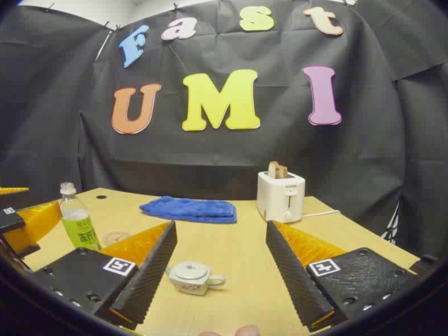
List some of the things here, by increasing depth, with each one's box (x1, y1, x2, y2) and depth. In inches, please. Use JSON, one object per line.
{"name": "white toaster", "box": [256, 172, 305, 223], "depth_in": 19.8}
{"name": "blue towel", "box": [140, 196, 237, 223], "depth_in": 24.1}
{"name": "colorful letter sign", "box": [303, 66, 342, 125], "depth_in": 25.8}
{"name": "colorful letter sign", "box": [182, 69, 260, 131], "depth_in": 30.0}
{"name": "colorful letter sign", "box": [239, 6, 274, 31], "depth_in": 30.4}
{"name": "colorful letter sign", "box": [112, 83, 161, 134], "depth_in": 33.5}
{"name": "colorful letter sign", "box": [161, 17, 197, 41], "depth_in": 33.6}
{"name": "colorful letter sign", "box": [119, 25, 149, 68], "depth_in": 36.1}

